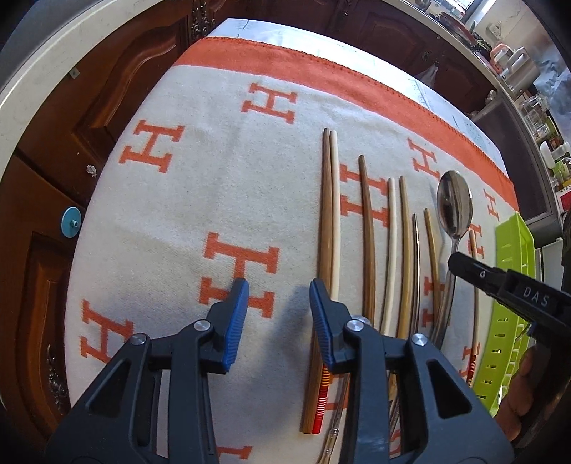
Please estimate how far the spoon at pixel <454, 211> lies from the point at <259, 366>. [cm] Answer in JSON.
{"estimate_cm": 20.0}

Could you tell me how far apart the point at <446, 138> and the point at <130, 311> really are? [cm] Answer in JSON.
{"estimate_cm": 39.0}

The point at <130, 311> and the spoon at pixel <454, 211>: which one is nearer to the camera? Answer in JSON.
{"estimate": "point at <130, 311>"}

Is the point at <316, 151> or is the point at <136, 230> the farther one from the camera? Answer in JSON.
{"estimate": "point at <316, 151>"}

